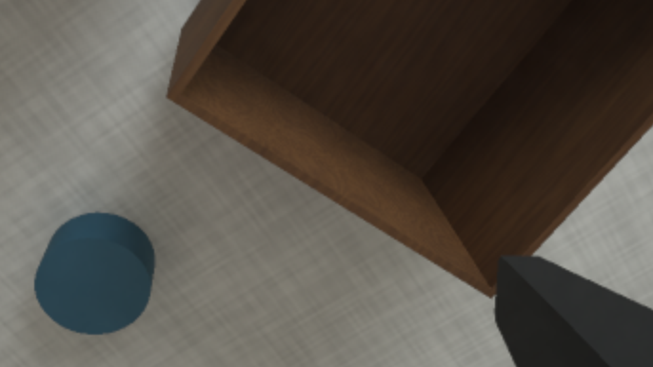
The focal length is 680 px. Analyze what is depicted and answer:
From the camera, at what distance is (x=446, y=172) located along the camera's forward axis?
0.286 m

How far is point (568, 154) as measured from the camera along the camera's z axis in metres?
0.229

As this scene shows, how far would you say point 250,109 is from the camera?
0.216m

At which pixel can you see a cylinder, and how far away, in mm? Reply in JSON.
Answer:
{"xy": [96, 274], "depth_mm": 276}

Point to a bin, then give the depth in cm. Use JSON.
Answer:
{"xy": [471, 8], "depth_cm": 26.9}

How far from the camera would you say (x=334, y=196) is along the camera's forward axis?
205mm

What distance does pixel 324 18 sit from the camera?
0.262 metres

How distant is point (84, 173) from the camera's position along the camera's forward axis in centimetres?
27.9

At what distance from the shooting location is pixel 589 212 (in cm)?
32.3

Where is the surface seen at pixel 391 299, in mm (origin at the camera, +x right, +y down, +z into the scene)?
(30, 54, 329)

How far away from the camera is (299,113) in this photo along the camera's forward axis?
256mm
